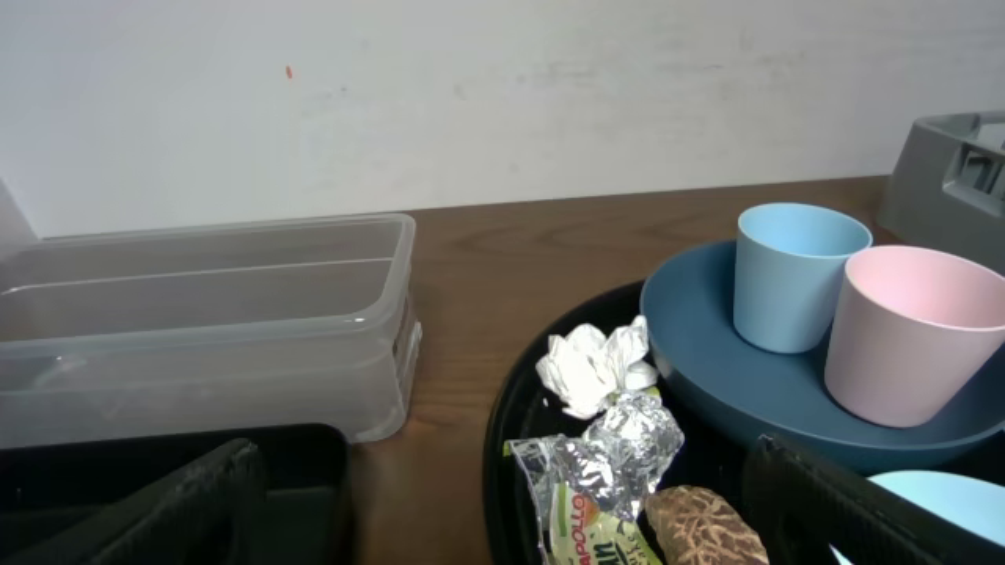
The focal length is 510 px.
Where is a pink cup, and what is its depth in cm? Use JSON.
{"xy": [950, 330], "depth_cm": 23.1}
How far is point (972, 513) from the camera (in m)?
0.206
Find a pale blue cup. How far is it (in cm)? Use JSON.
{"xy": [801, 237], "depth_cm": 34.3}
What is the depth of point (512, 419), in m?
0.308
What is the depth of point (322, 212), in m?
0.611
